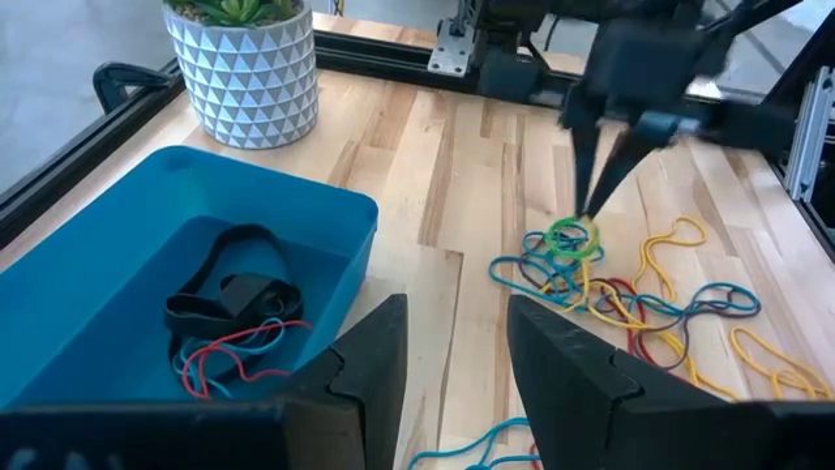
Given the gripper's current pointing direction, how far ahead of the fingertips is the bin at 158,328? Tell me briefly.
I'd say 161 millimeters.
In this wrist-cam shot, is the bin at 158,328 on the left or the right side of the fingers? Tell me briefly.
left
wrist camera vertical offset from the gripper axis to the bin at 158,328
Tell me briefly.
Approximately 106 millimeters down.
